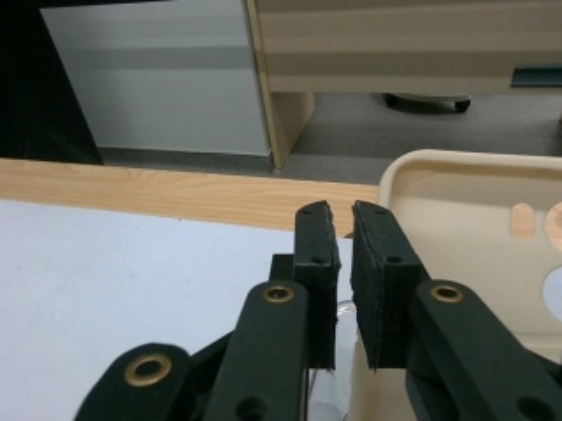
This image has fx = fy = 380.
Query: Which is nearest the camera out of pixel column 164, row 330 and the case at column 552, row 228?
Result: the case at column 552, row 228
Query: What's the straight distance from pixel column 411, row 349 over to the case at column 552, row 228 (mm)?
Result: about 76 mm
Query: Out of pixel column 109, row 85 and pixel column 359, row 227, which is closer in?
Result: pixel column 359, row 227
